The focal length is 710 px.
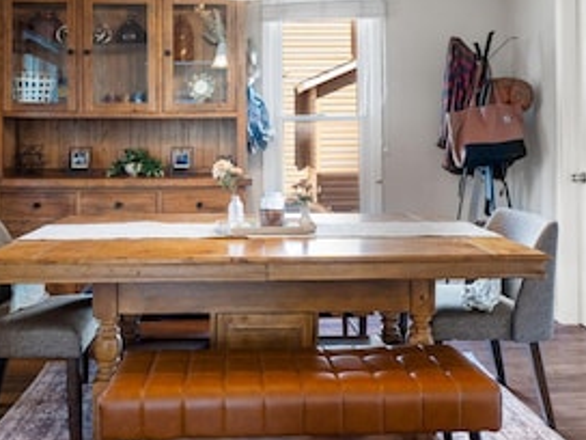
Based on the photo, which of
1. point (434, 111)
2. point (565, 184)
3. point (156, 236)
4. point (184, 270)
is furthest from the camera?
point (434, 111)

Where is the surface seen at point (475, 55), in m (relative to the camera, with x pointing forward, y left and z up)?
(4.71, -1.21, 1.11)

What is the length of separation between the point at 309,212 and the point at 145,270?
38.0 inches

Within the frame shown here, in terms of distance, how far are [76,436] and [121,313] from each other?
0.44 m

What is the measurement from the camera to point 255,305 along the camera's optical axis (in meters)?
2.46

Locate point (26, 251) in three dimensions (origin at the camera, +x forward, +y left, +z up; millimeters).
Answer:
(2327, 872, -97)

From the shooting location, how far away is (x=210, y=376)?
210 centimetres

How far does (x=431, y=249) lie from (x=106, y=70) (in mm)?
2852

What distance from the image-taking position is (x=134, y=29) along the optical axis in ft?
14.5

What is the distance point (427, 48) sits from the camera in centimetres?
486

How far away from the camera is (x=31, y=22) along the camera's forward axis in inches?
172

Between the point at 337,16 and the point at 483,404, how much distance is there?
3.33m

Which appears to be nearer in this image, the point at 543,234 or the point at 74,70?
the point at 543,234

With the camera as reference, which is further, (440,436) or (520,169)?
(520,169)

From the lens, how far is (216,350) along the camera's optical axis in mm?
2469

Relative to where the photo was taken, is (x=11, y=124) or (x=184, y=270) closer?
(x=184, y=270)

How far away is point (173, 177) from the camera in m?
4.49

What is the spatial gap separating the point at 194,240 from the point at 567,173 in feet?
8.35

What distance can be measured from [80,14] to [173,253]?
8.71 ft

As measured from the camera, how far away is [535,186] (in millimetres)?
4567

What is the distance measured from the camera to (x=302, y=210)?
2.86 meters

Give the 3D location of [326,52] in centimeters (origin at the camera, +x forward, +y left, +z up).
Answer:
(492, -23, 118)

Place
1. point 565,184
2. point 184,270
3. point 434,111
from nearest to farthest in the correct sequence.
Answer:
point 184,270 → point 565,184 → point 434,111
